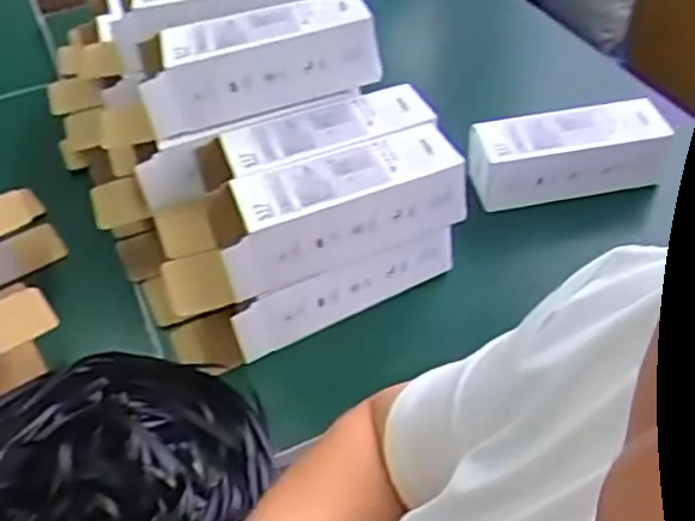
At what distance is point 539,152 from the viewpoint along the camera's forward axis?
2.221 feet

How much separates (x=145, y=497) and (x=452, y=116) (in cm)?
96.8

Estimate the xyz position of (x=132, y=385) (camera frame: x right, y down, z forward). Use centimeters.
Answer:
(-16.6, 9.6, 56.7)

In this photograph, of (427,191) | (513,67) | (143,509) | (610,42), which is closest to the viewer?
(143,509)

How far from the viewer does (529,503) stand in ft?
0.89

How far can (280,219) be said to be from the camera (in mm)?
548

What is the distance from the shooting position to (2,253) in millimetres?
680

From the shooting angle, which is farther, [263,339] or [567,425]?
[263,339]

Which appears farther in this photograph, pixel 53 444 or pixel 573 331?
pixel 53 444

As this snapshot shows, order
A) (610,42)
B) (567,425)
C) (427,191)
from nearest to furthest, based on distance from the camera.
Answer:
(567,425) → (427,191) → (610,42)

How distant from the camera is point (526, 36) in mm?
1258

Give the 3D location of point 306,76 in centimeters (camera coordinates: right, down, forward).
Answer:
(-3.5, -15.6, 62.1)

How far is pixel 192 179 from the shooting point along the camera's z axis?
62.5 centimetres

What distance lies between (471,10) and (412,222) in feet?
2.29

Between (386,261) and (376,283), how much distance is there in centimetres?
2.3

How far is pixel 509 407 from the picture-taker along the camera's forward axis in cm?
29.9

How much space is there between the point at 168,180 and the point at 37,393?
198 mm

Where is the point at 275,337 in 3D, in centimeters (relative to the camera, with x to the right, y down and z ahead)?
(-6.0, 6.3, 60.6)

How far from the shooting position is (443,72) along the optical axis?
4.017 feet

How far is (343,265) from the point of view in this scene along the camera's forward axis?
23.20 inches

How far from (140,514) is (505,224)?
0.41m

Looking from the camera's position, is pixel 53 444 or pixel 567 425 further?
pixel 53 444

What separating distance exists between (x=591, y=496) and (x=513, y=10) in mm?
1106
